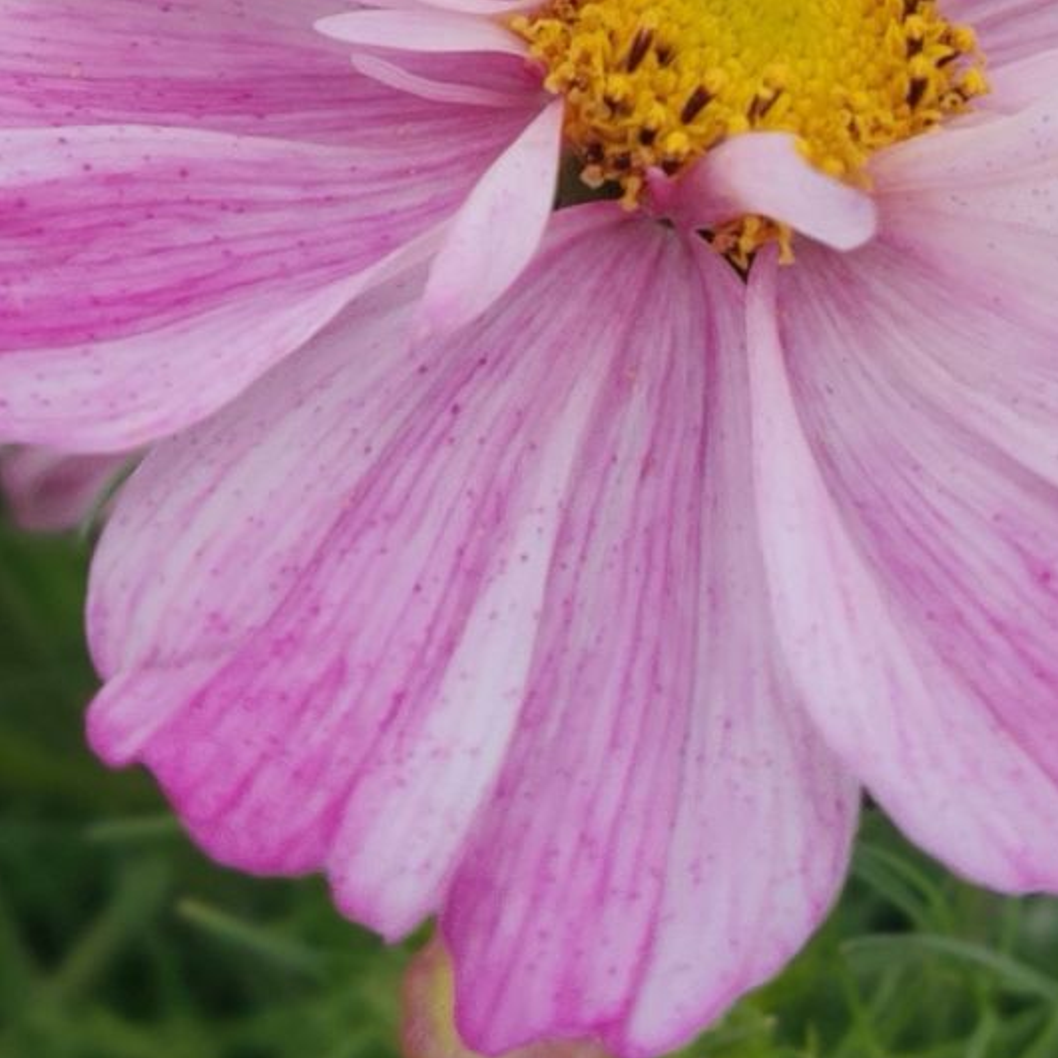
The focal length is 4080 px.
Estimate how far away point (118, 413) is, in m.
0.146
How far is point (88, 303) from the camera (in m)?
0.151
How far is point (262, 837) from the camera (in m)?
0.145
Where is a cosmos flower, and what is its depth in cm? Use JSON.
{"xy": [724, 104], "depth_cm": 16.5}
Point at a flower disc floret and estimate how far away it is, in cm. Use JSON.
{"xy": [740, 18], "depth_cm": 16.9}
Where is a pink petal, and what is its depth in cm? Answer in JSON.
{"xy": [650, 726], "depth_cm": 15.2}
